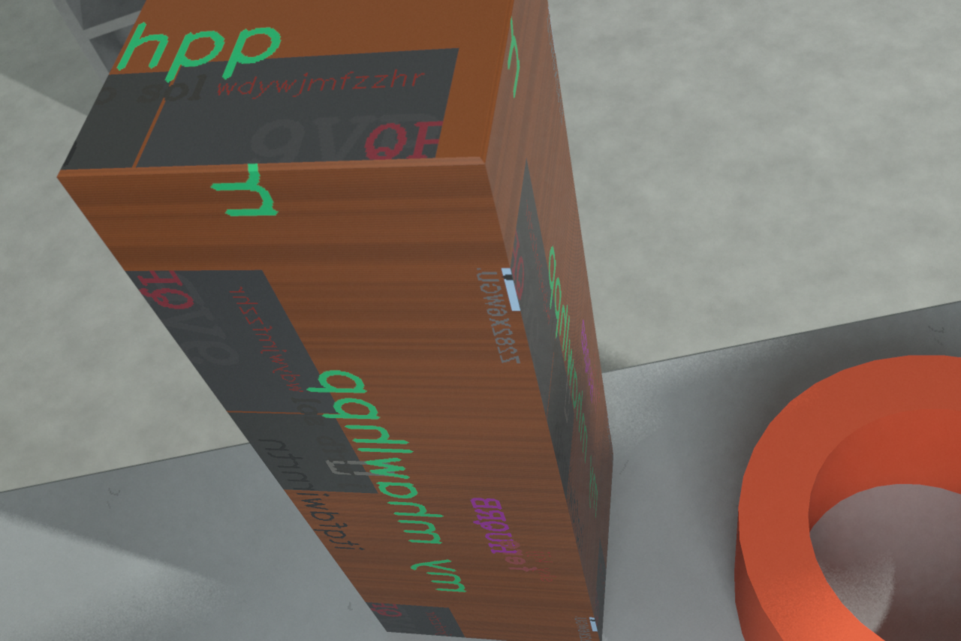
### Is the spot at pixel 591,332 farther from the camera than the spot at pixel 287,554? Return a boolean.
False

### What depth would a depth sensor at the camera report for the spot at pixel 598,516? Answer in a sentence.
The spot at pixel 598,516 sits about 30.7 cm away.

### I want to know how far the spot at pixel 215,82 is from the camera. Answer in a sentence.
The spot at pixel 215,82 sits about 16.8 cm away.

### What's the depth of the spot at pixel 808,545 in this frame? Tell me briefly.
Roughly 27.7 cm from the viewpoint.

